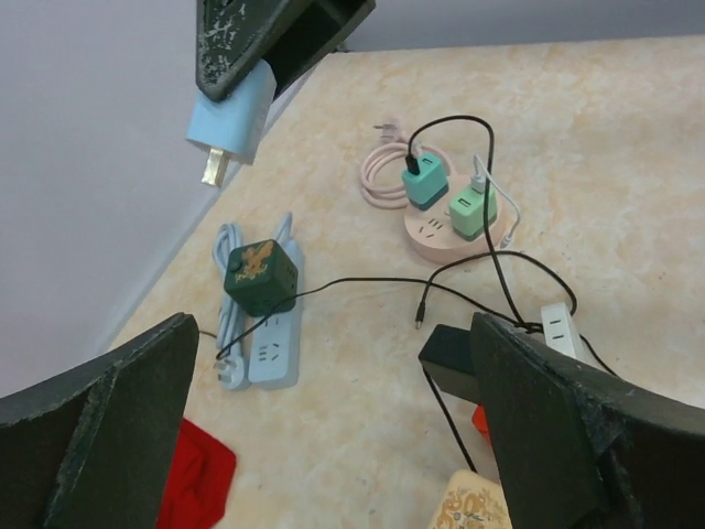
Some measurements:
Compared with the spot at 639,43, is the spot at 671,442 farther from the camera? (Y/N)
N
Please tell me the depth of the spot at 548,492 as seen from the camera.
The depth is 9.8 cm.
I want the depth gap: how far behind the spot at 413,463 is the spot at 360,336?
Just about 8.9 cm.
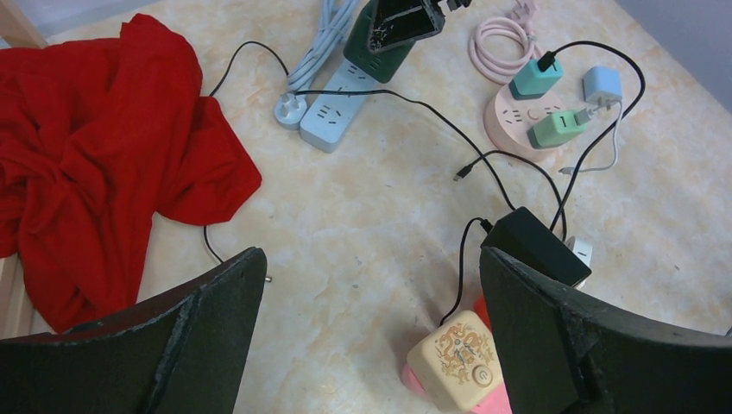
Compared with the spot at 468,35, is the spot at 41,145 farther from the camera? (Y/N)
N
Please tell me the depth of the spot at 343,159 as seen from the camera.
The depth is 41.5 cm.
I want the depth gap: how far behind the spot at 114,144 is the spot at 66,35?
Just about 9.3 cm.
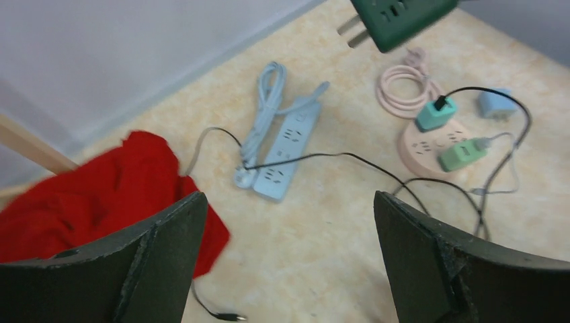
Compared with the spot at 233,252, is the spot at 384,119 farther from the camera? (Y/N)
Y
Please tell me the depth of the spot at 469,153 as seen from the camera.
The depth is 36.2 cm.
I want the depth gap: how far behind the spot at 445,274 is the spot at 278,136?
Just about 35.0 cm.
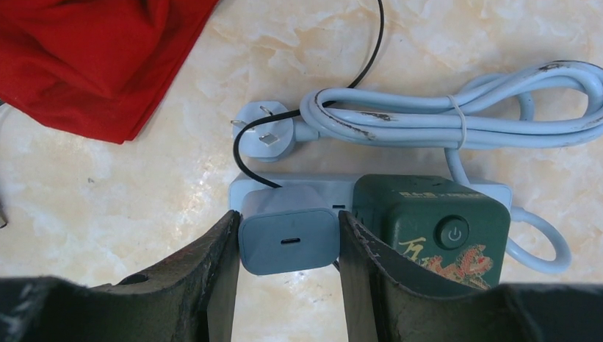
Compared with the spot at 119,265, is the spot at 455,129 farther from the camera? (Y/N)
N
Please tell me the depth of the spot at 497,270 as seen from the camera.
The depth is 13.8 cm.
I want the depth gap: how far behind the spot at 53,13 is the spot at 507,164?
Just about 5.8 cm.
